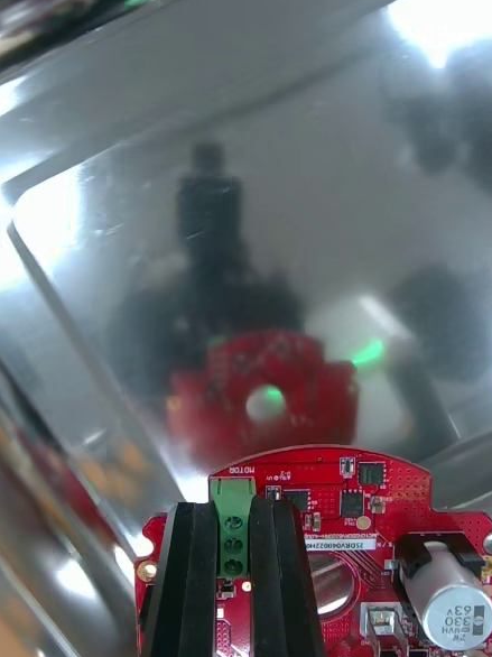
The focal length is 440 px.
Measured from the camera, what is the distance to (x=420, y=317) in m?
0.148

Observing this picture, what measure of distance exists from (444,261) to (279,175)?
0.061 metres

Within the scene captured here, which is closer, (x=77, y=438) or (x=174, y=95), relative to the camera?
(x=174, y=95)

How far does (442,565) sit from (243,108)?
0.130 m

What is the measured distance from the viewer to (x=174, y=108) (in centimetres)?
12.3

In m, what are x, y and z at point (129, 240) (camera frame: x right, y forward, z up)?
(-0.036, 0.133, 0.027)

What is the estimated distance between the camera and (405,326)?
0.486ft

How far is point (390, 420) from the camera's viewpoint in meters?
0.158

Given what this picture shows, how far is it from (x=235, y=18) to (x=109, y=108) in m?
0.043

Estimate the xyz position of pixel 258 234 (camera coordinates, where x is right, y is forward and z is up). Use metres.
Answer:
(0.004, 0.135, 0.029)

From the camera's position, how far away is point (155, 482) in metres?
0.157

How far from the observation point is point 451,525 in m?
0.116

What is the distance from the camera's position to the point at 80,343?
14.1cm

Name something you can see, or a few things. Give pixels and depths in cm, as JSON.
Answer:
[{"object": "board", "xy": [373, 488], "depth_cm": 11.5}, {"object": "tray", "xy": [317, 163], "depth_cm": 13.1}]

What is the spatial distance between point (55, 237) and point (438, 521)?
5.25 inches

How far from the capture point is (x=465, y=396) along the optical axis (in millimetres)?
158

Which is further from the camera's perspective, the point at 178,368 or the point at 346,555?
the point at 178,368

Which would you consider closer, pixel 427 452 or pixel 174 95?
pixel 174 95
